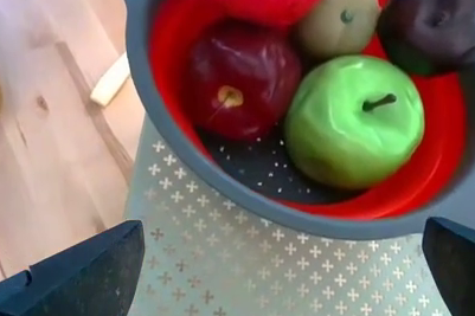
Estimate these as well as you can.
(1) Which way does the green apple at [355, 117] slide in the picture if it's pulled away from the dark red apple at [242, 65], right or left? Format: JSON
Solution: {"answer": "right"}
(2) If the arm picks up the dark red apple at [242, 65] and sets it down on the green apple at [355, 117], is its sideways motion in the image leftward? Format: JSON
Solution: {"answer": "no"}
